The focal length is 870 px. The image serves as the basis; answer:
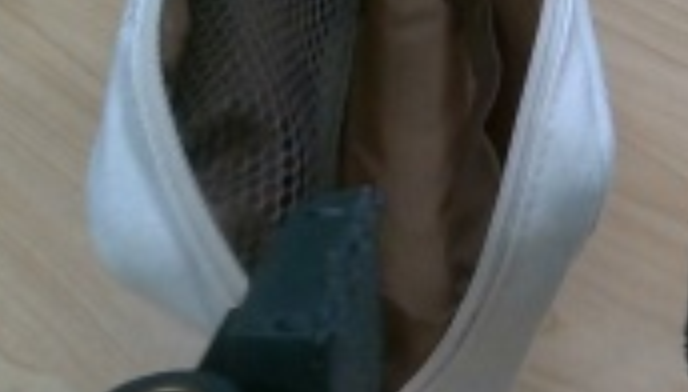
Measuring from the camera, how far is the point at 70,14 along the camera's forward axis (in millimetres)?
348

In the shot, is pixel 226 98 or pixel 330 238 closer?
pixel 330 238

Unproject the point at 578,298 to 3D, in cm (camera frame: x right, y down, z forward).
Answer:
(6.7, 2.9, 24.0)

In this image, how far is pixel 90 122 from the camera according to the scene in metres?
0.31

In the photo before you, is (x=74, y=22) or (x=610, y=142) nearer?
(x=610, y=142)

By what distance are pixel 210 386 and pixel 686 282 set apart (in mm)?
198

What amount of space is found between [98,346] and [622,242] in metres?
0.15

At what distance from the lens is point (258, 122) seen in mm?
186

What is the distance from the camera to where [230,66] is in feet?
0.61

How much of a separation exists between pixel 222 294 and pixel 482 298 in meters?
0.05

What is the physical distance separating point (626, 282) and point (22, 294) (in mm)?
176

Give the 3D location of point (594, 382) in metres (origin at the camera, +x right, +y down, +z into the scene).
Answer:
(0.067, 0.050, 0.224)

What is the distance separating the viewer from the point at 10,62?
13.18 inches

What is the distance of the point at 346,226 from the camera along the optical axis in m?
0.10

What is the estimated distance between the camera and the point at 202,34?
7.35 inches

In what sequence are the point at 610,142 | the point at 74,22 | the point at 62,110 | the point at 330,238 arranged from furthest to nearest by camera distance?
the point at 74,22 → the point at 62,110 → the point at 610,142 → the point at 330,238

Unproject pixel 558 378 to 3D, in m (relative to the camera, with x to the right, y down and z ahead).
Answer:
(0.057, 0.049, 0.227)

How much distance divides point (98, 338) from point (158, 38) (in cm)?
11.9

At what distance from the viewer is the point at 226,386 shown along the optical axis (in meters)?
0.07

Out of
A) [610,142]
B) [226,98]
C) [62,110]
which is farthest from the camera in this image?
[62,110]

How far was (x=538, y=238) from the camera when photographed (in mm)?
153

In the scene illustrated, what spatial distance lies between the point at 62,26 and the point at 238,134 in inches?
7.39
